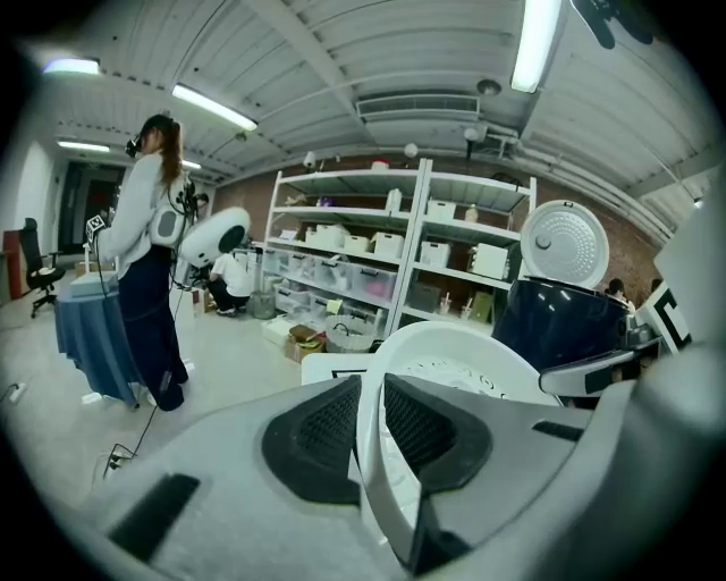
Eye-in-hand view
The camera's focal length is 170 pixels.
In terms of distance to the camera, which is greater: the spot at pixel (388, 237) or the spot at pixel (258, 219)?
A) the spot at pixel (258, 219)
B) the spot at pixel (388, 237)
A
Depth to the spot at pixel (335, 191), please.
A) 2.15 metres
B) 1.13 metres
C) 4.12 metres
A
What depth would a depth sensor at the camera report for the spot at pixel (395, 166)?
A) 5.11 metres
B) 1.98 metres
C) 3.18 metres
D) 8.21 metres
B
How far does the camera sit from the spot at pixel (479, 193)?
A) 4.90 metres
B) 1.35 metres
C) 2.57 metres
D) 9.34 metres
B
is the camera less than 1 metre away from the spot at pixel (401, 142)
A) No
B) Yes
A
